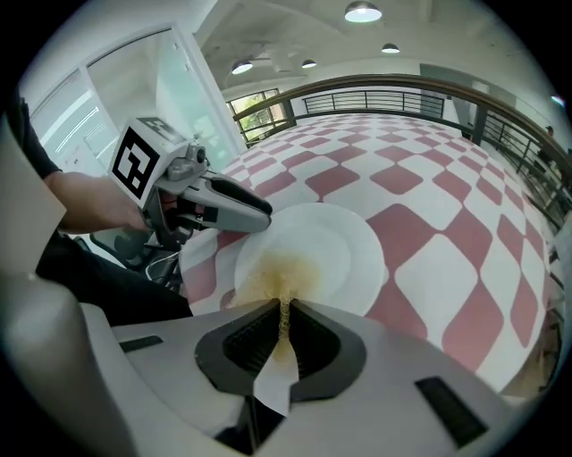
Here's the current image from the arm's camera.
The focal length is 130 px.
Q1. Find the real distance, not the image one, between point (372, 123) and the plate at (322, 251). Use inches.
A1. 22.2 inches

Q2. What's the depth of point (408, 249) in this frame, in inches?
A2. 4.2 inches

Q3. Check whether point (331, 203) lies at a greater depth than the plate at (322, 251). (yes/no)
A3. yes

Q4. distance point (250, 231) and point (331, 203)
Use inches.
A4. 4.5 inches

